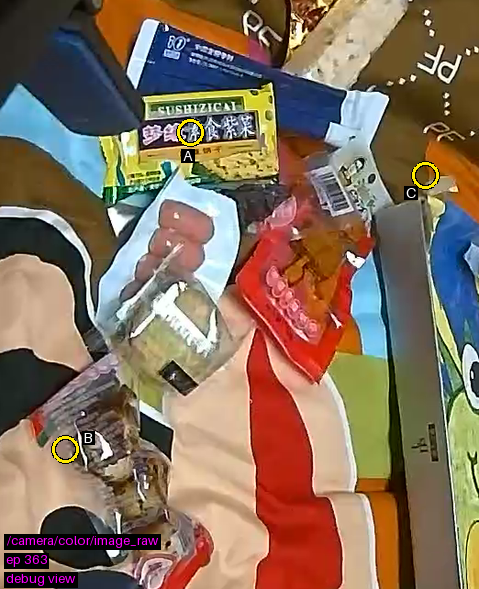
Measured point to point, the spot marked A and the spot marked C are twenty-five centimetres apart.
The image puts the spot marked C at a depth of fifty-three centimetres.
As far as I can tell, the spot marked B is twenty-eight centimetres from the camera.
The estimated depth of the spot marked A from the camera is thirty-six centimetres.
